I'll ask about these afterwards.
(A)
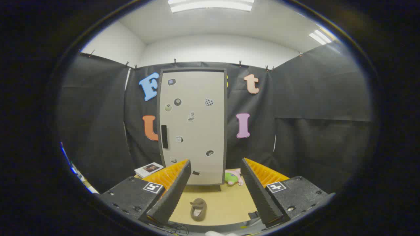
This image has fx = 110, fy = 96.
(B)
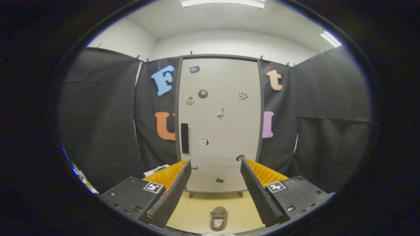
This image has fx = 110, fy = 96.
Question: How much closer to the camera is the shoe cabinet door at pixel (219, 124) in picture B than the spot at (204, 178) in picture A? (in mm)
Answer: 135 millimetres

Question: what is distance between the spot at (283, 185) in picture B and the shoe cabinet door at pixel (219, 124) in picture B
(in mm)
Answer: 393 millimetres

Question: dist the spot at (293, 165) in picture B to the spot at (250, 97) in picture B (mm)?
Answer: 1133 millimetres

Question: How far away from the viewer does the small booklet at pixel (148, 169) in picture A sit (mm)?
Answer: 741 millimetres

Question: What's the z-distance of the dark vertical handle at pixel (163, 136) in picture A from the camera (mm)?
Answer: 553 millimetres

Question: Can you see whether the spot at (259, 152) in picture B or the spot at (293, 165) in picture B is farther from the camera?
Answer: The spot at (293, 165) in picture B

